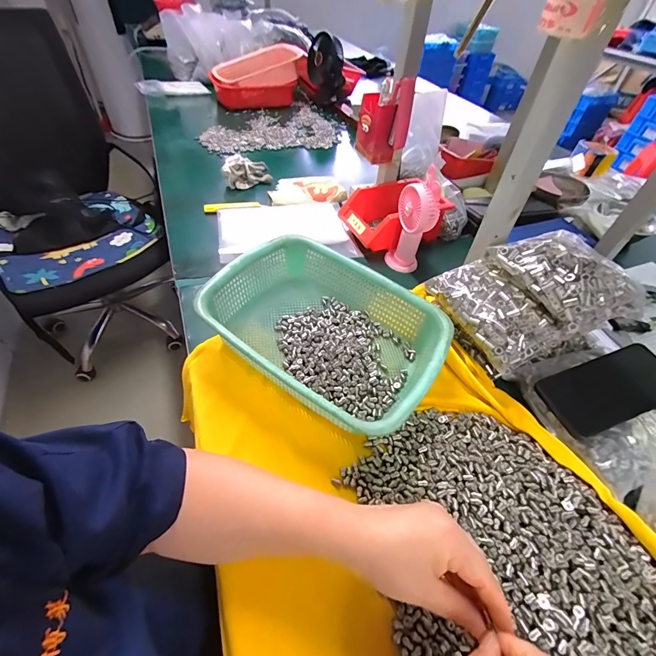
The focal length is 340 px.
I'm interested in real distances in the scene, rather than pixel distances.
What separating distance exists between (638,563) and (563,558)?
81 millimetres

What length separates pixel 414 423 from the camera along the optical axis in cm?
41.5

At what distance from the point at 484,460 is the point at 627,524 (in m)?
0.14

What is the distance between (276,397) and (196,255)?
33.7 centimetres

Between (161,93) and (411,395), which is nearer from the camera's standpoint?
(411,395)

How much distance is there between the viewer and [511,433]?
0.41 m

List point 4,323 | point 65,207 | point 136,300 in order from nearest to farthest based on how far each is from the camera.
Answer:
point 65,207
point 4,323
point 136,300

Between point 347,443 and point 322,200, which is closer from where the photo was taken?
point 347,443

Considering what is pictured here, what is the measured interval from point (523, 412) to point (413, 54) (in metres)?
0.56

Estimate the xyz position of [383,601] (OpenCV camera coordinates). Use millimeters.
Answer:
(49, 242, 301)

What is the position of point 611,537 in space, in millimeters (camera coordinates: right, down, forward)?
(275, 203, 330)

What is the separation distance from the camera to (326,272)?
533mm

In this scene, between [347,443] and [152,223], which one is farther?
[152,223]

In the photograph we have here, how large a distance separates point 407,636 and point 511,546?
0.405 ft

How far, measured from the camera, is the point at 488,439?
0.41 metres

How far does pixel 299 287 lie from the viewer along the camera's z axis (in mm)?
538

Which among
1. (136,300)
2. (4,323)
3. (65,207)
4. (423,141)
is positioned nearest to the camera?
(423,141)

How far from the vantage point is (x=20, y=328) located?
50.50 inches

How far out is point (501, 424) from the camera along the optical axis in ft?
1.39

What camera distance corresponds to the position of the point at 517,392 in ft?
1.53

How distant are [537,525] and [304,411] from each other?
0.868 ft

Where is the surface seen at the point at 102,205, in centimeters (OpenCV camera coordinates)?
(-80.7, -43.9, 122.3)

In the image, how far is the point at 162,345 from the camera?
4.529 ft
